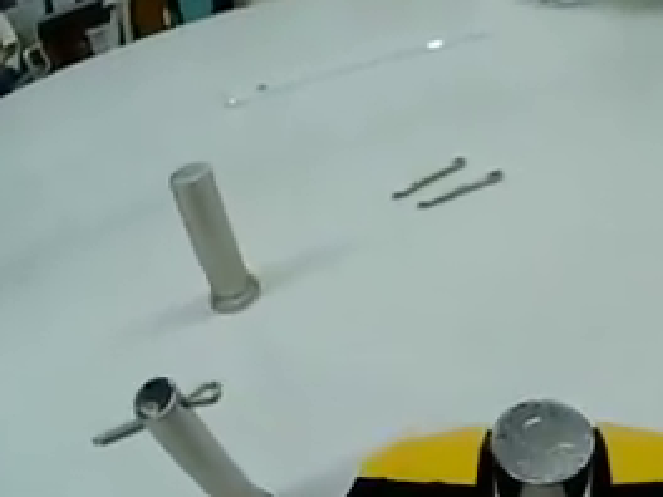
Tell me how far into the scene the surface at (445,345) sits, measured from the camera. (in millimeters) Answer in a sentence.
The range from the camera to the surface at (445,345) is 200 millimeters.
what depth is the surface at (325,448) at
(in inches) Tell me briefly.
The depth of the surface at (325,448) is 7 inches.
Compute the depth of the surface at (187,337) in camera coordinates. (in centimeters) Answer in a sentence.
The distance between the lens and the surface at (187,337) is 24 centimeters.
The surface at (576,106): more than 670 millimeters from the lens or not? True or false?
false
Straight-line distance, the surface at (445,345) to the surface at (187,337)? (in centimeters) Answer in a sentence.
The actual distance between the surface at (445,345) and the surface at (187,337) is close to 12 centimeters.
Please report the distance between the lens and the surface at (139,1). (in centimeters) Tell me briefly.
The depth of the surface at (139,1) is 431 centimeters.
